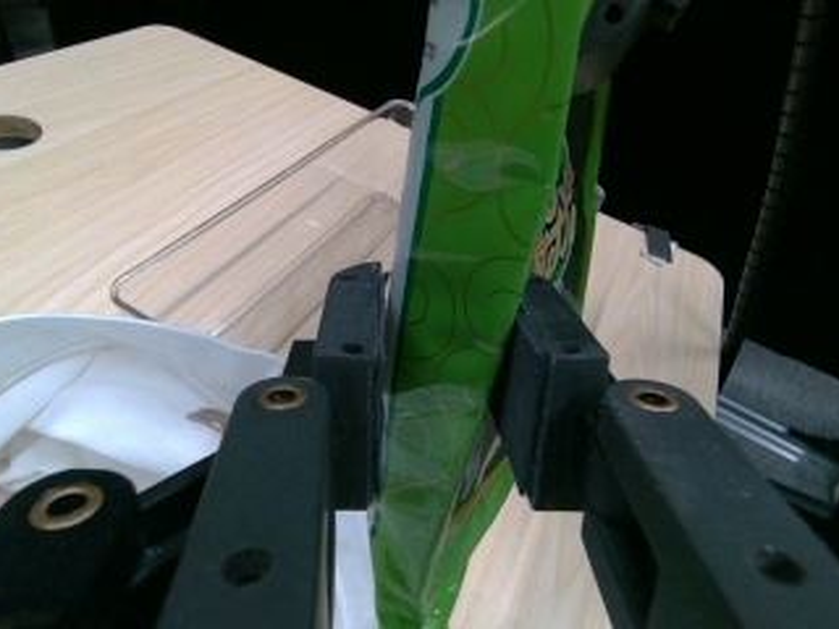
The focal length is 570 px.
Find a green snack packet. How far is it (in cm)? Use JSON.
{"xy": [486, 163], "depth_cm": 7.9}
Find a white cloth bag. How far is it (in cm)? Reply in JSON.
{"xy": [6, 399], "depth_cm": 18.4}
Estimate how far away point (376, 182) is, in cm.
45.7
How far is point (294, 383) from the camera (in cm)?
7.7
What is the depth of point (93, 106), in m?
0.446
